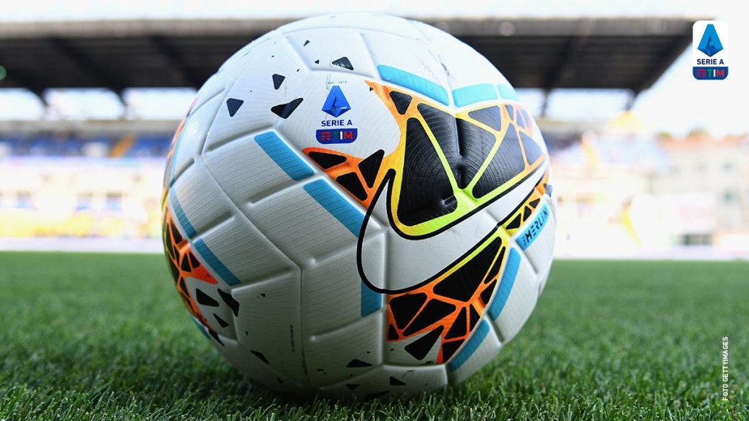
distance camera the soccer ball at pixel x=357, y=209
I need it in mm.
424 mm
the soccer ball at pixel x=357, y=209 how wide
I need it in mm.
218 mm
